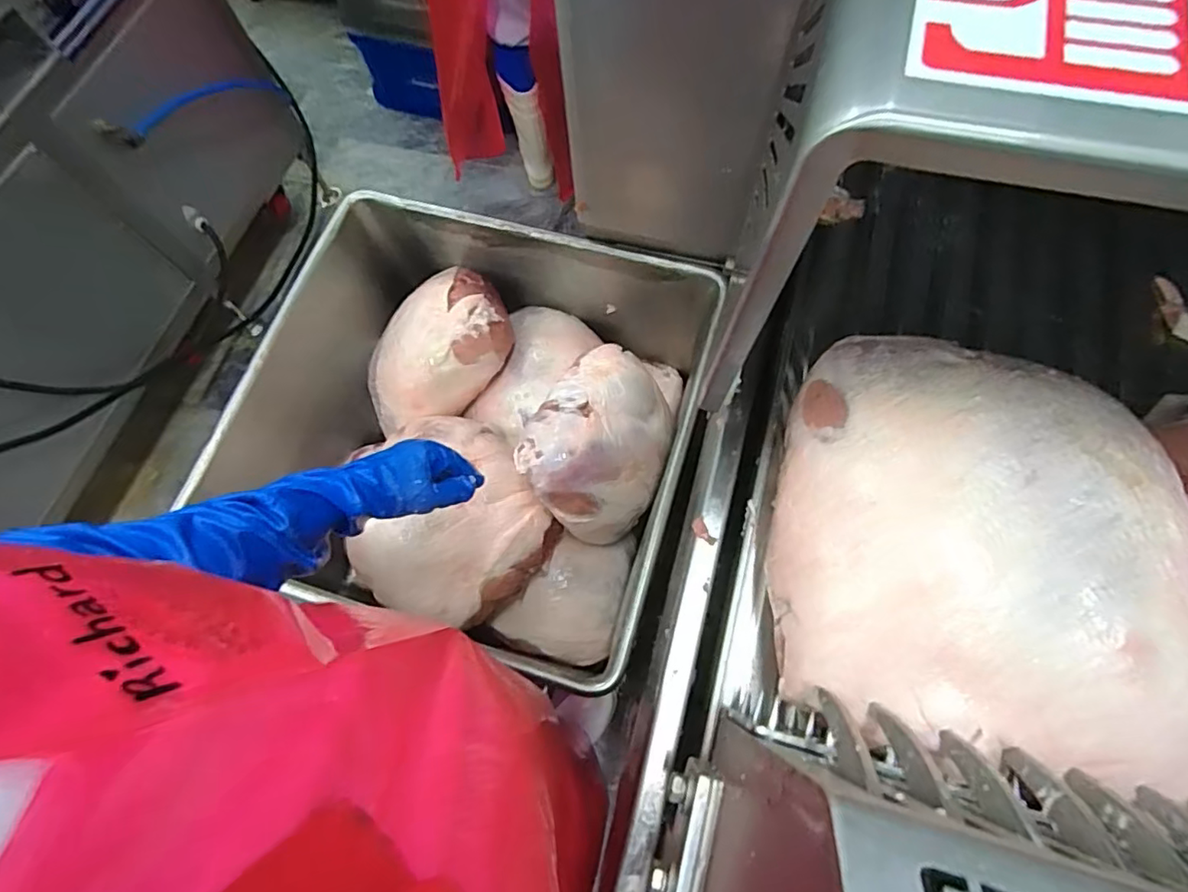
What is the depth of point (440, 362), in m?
0.982
